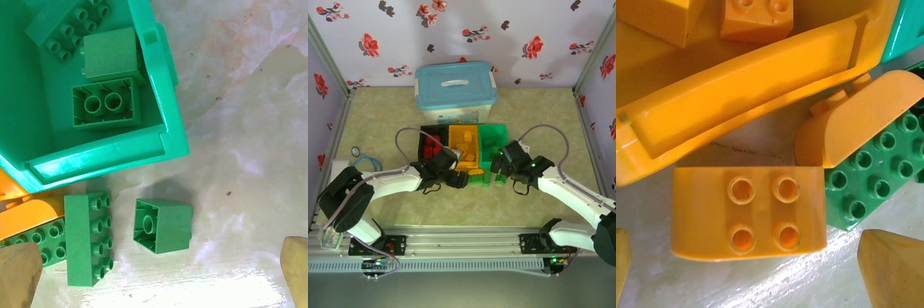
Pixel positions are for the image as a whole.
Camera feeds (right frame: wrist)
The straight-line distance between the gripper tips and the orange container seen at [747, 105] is 4 cm.
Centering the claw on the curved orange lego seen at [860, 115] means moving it 5 cm to the right and 2 cm up.
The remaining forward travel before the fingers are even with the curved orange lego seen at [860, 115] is 4 cm.
